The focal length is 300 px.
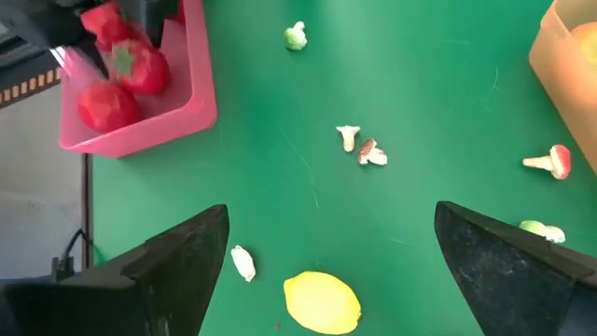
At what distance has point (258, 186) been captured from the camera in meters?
0.36

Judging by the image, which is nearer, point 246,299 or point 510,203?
point 510,203

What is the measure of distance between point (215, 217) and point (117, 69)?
1.201 ft

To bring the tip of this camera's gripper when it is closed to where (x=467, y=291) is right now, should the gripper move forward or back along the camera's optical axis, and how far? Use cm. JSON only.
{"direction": "back", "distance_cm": 1.9}

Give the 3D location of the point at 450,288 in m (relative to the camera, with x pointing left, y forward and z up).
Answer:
(-0.140, 0.279, -0.112)

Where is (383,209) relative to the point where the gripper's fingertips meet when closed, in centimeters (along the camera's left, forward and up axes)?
(-7.8, 20.4, -2.5)

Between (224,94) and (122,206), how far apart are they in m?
0.20

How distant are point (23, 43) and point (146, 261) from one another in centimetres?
71.2

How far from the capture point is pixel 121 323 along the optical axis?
0.06 metres

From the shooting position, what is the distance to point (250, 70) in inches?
16.08

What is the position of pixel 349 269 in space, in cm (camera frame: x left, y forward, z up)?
(-5.2, 30.6, -10.2)

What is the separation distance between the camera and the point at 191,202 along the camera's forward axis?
14.74 inches

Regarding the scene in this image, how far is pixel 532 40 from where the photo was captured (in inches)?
12.72

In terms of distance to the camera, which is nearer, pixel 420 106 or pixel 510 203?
pixel 510 203

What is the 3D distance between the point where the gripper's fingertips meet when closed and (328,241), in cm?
21.9

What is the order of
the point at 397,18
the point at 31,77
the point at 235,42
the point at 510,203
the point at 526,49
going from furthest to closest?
the point at 31,77 → the point at 235,42 → the point at 397,18 → the point at 526,49 → the point at 510,203

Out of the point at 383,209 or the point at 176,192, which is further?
the point at 176,192

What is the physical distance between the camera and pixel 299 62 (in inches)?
15.42

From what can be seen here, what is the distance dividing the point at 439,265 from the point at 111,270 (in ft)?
0.95

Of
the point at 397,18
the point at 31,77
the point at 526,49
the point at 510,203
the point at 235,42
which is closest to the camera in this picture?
the point at 510,203

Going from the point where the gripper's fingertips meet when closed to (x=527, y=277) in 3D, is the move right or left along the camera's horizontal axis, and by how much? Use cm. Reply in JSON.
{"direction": "right", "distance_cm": 4.1}

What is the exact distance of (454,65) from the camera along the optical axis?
337 millimetres

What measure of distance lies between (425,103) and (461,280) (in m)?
0.28

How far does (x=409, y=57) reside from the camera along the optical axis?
1.162 ft

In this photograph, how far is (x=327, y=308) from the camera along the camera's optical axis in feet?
0.86

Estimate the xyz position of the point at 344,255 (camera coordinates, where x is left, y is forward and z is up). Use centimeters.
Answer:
(-4.8, 31.1, -8.9)

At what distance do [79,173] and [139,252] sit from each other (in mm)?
458
